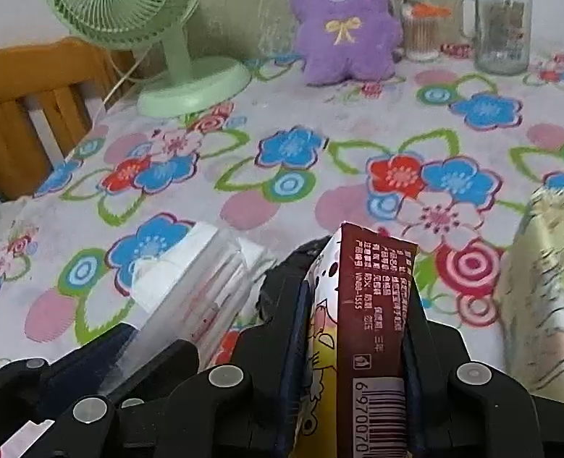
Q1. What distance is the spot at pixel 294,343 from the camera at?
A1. Roughly 9.5 cm from the viewpoint.

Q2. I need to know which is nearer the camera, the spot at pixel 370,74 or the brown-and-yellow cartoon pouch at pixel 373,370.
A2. It looks like the brown-and-yellow cartoon pouch at pixel 373,370 is nearer.

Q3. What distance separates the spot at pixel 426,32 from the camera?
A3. I'd estimate 54.1 cm.

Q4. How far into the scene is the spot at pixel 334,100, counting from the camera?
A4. Somewhere near 52.1 cm.

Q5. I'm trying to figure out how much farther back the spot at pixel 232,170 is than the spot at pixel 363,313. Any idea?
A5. That's about 35.2 cm.

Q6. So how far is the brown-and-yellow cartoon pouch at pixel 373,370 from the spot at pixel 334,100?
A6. Just about 47.5 cm.

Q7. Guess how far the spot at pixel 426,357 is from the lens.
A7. Its depth is about 8.4 cm.

